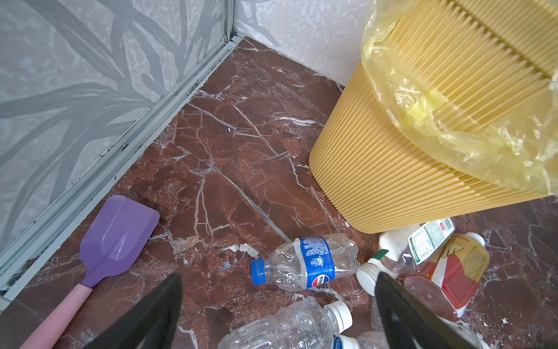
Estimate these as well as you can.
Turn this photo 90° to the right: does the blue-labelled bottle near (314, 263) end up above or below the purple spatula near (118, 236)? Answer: Below.
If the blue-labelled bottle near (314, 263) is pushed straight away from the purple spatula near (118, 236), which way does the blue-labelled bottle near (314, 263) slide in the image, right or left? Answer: Right.
